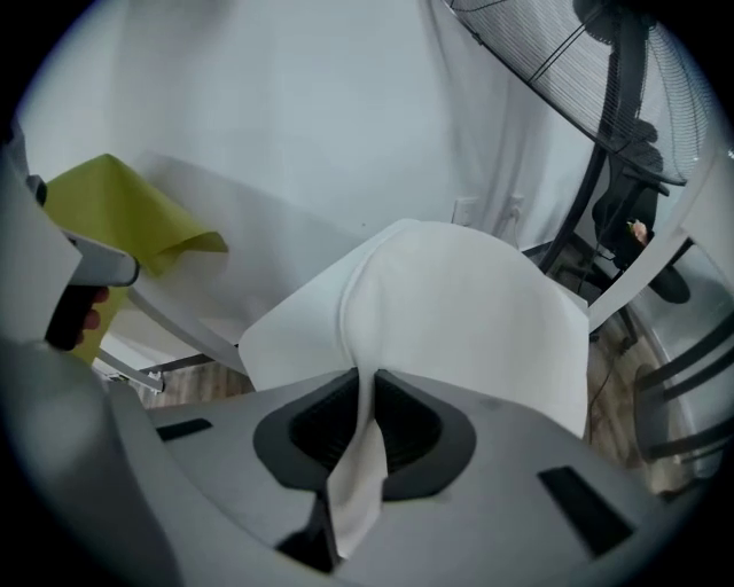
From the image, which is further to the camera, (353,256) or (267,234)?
(267,234)

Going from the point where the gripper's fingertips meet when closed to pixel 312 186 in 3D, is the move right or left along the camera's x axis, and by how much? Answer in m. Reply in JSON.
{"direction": "left", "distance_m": 0.108}

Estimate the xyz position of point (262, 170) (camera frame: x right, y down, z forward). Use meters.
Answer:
(-0.201, -0.223, 0.257)

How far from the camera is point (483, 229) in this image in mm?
549

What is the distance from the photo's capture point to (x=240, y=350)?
189 mm

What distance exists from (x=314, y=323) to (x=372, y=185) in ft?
1.03

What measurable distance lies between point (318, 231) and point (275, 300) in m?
0.27

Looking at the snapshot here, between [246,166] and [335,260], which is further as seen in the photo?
[335,260]

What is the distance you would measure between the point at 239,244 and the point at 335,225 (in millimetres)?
233

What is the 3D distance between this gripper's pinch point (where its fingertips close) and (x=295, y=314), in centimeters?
15.2

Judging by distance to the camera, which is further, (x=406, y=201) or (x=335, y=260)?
(x=335, y=260)

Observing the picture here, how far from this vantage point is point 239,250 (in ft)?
1.15

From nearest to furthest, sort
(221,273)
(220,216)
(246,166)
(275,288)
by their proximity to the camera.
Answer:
(246,166) → (220,216) → (221,273) → (275,288)

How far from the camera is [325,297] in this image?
240 mm

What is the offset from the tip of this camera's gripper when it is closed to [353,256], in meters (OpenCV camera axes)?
(-0.019, -0.108, 0.181)

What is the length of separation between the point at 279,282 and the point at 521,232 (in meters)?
1.00

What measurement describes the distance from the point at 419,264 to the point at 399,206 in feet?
0.88

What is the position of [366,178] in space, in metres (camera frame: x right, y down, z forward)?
(-0.006, -0.236, 0.333)

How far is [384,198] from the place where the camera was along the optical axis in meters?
0.38

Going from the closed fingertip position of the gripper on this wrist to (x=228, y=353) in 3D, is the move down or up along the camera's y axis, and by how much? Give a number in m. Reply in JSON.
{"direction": "down", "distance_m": 0.174}

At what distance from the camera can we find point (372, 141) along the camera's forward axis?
0.28 m

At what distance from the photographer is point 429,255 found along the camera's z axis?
8.21 inches

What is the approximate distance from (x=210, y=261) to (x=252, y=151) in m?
0.28

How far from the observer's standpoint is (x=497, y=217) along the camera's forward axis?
522 mm

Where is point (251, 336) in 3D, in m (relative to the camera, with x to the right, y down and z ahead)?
(-0.158, 0.064, 0.203)

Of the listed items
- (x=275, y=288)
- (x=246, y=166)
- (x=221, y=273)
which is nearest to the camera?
(x=246, y=166)

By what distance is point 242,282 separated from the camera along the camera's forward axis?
0.41 metres
